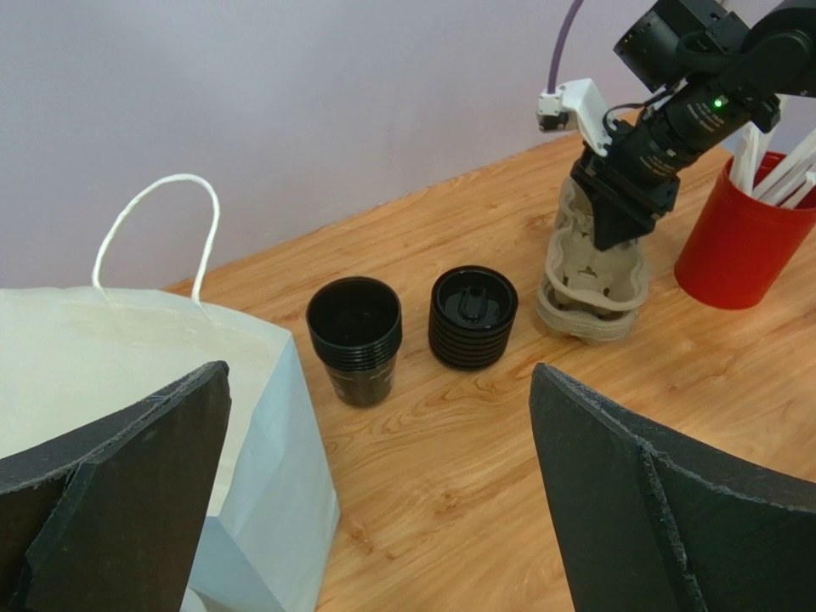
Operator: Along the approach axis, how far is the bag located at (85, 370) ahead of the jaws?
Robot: 4.3 inches
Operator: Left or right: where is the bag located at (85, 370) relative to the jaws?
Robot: left
